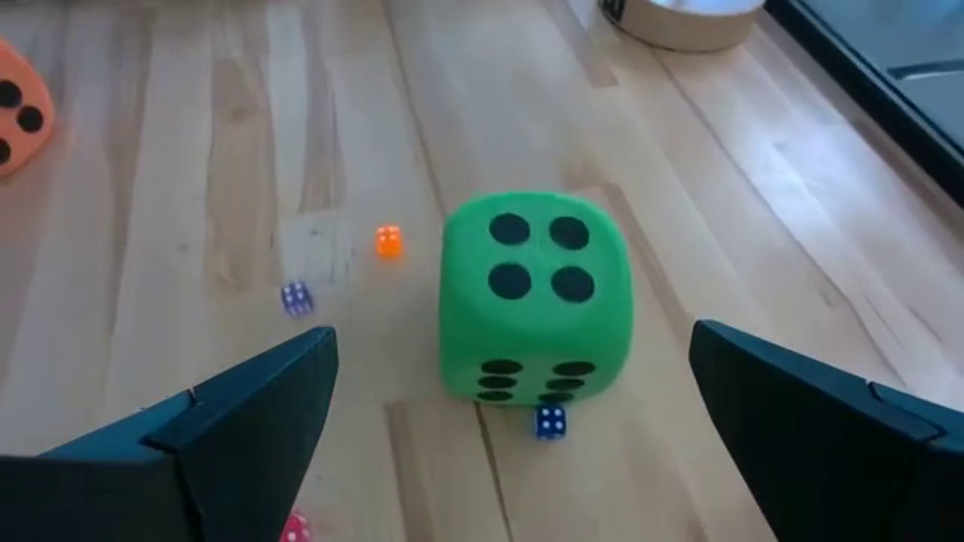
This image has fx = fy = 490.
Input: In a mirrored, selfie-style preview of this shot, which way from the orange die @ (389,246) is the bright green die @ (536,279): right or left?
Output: left
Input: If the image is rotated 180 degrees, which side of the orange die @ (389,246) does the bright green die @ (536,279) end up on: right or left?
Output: left
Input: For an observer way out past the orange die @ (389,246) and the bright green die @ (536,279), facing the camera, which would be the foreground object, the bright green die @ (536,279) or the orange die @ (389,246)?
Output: the orange die
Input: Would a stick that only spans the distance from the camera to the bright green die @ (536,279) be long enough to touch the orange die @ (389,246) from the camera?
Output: no
